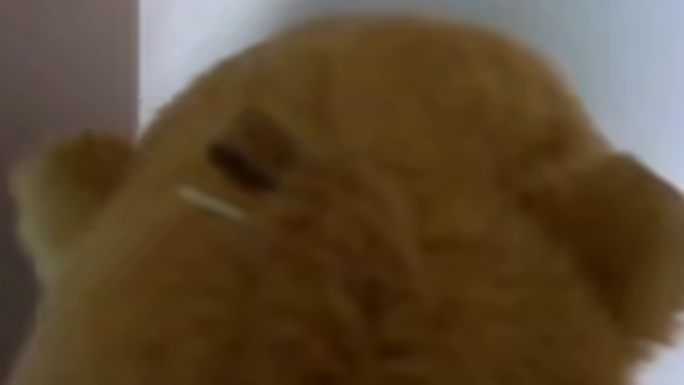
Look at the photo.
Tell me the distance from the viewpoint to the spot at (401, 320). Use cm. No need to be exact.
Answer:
6
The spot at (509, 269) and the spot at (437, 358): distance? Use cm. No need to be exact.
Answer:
1
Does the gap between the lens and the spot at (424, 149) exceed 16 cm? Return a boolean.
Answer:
False
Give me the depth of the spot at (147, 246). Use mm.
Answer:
65
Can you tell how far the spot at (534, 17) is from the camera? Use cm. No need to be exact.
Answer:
14
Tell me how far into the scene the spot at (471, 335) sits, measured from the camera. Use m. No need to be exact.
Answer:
0.06
